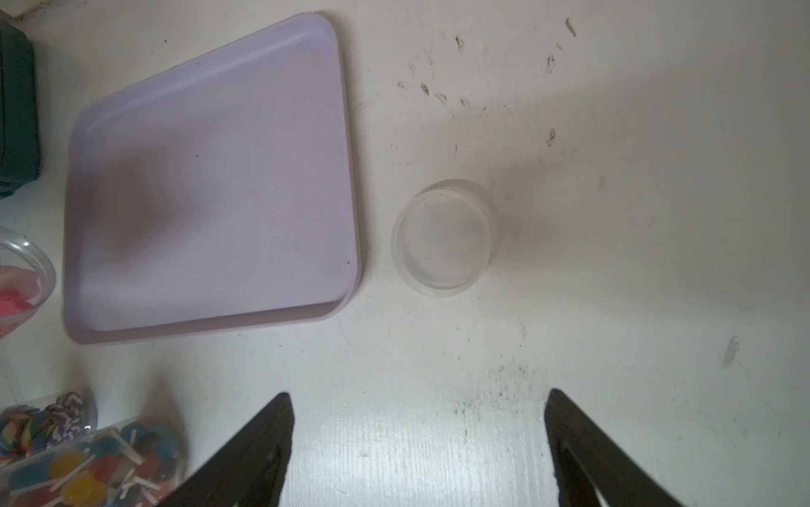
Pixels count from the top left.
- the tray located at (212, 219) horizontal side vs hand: Left
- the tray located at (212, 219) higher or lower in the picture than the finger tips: Higher
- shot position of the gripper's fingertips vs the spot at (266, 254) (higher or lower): Lower
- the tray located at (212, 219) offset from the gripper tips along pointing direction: 6.5 inches
